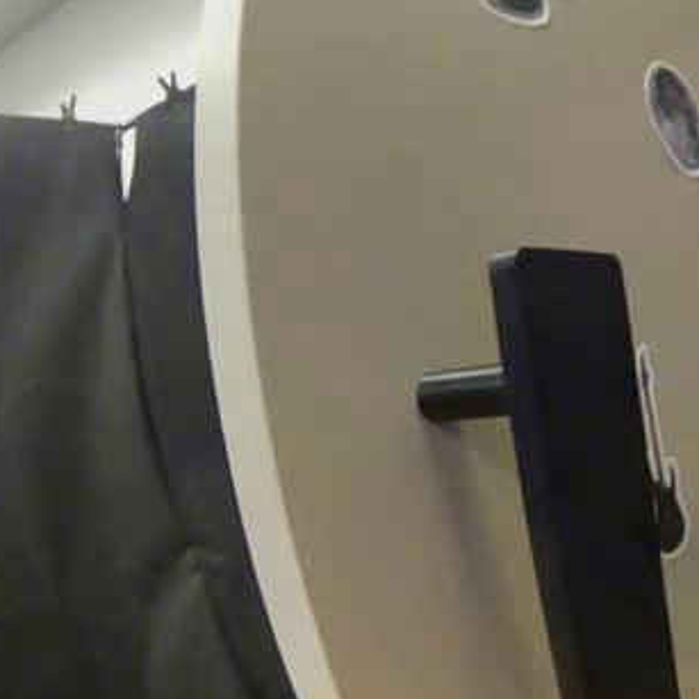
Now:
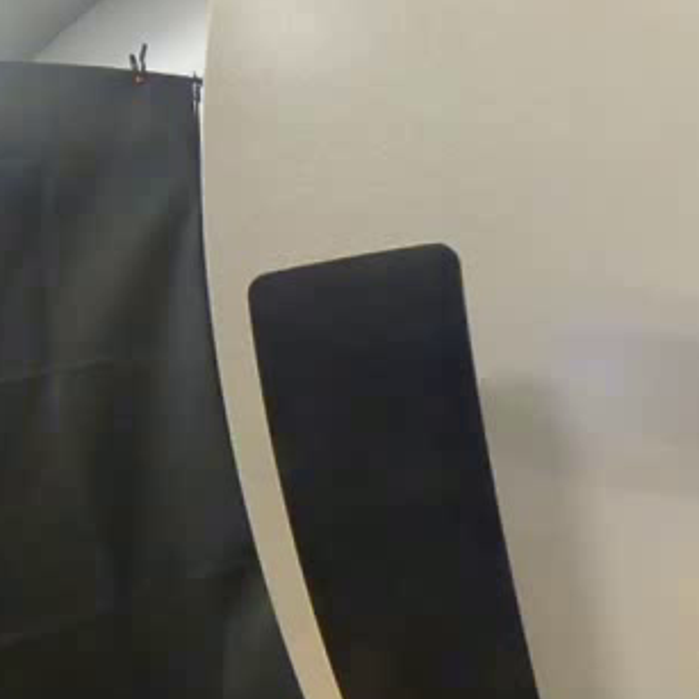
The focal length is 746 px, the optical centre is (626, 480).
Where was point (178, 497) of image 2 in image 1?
[105, 502]
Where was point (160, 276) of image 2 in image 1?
[91, 308]
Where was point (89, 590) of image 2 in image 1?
[35, 581]
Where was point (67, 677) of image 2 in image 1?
[18, 654]
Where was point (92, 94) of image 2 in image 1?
[29, 143]
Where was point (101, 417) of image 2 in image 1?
[42, 436]
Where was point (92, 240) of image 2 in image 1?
[32, 284]
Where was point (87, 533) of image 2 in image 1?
[33, 533]
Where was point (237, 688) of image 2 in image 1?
[156, 665]
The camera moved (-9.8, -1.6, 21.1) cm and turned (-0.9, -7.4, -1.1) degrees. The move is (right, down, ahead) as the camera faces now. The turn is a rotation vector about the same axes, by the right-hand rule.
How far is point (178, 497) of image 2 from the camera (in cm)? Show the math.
Match in image 1: (105, 502)
Lens distortion: too large to triangulate
Depth: about 90.0 cm
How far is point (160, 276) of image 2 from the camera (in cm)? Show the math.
Match in image 1: (91, 308)
Lens distortion: too large to triangulate
Depth: about 88.5 cm
